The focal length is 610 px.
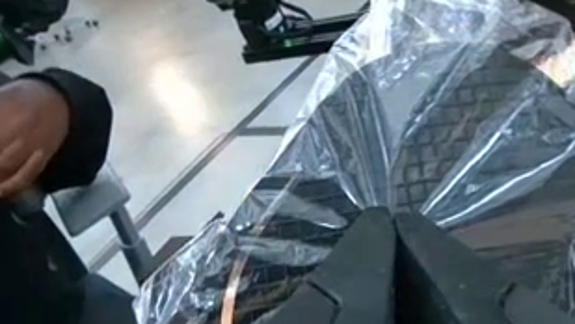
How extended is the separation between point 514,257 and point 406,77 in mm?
39

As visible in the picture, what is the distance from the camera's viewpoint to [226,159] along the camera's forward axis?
2616 mm

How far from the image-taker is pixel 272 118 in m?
2.779

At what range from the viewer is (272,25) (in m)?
0.848

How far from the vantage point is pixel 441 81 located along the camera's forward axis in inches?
4.50

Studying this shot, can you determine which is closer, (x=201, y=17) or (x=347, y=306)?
(x=347, y=306)

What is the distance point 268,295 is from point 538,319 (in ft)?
0.186

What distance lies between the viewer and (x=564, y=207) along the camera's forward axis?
11.1cm

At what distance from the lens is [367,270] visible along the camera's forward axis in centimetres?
7.8

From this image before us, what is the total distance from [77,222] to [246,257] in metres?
0.822

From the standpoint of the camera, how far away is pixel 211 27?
14.393 feet

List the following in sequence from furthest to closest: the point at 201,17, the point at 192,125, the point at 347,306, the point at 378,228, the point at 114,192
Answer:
the point at 201,17 → the point at 192,125 → the point at 114,192 → the point at 378,228 → the point at 347,306

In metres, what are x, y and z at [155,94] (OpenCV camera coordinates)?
(-0.776, -0.407, 3.628)

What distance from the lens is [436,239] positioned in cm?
8.9

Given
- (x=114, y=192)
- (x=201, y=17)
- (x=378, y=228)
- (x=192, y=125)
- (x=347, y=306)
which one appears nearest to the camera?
(x=347, y=306)

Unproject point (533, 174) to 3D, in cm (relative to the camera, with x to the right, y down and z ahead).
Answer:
(4.7, 0.2, 11.1)

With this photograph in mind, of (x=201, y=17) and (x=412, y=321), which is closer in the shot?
(x=412, y=321)

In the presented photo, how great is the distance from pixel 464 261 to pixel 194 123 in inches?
118.27

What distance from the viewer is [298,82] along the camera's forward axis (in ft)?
9.854

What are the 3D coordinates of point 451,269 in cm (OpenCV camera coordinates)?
(2.2, 1.4, 7.8)

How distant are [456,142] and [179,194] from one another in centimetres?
243.3

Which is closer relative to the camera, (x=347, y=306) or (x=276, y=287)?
(x=347, y=306)

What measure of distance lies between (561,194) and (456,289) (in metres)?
0.051
